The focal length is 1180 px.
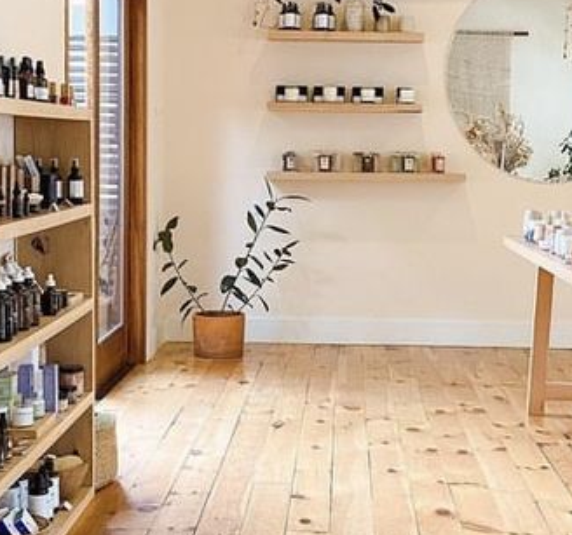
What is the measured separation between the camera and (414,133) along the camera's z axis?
6.38m

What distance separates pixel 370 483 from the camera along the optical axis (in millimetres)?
3880

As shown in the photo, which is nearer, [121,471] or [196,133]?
[121,471]

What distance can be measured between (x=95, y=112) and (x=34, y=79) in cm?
186

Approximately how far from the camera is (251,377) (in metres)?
5.58

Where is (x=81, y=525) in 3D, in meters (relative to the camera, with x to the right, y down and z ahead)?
(-0.59, 0.74, 3.47)

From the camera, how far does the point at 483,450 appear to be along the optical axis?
432 cm

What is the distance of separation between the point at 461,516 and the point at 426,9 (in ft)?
11.4

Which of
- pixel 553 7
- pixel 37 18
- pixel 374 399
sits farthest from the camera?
pixel 553 7

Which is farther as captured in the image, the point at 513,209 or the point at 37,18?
the point at 513,209

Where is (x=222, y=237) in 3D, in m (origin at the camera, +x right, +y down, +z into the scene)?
(-0.35, -0.16, 6.50)

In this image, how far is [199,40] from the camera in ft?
20.9

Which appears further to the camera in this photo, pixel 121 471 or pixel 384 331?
pixel 384 331

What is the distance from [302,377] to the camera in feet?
18.3

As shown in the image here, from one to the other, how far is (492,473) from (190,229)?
2.91m

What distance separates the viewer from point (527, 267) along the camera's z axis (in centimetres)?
643

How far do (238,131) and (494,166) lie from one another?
1.41m

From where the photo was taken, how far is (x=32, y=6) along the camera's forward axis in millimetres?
3773

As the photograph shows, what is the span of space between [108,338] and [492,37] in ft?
8.58

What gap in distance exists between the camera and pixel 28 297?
306 cm

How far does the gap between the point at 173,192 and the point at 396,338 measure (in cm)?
147

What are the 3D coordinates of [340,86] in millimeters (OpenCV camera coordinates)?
(297, -979, 6317)

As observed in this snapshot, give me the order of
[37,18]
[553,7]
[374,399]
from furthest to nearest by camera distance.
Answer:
[553,7], [374,399], [37,18]
